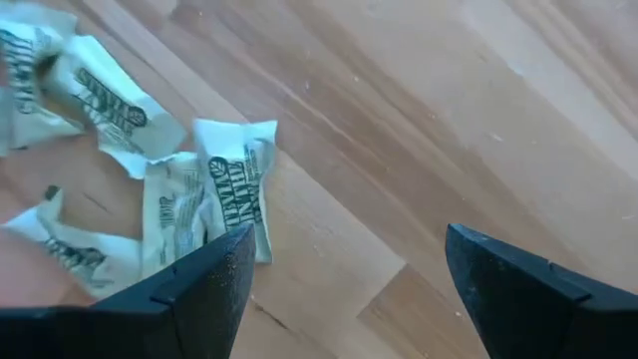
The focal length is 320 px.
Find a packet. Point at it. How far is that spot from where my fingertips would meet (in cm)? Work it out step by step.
Where the fingertips would meet: at (356, 235), depth ≈ 10.9 cm
Packet: at (87, 83), depth ≈ 13.1 cm
Ahead = object depth - fingertip depth = 13.1 - 10.9 = 2.2 cm
Right of the fingertips ≈ -10.8 cm
Down from the fingertips ≈ -5.8 cm
Total distance = √(ahead² + right² + down²) = √(2.2² + (-10.8)² + (-5.8)²) = 12.5 cm
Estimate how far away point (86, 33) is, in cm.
13.5
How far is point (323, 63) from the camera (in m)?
0.13
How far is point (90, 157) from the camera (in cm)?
13.8
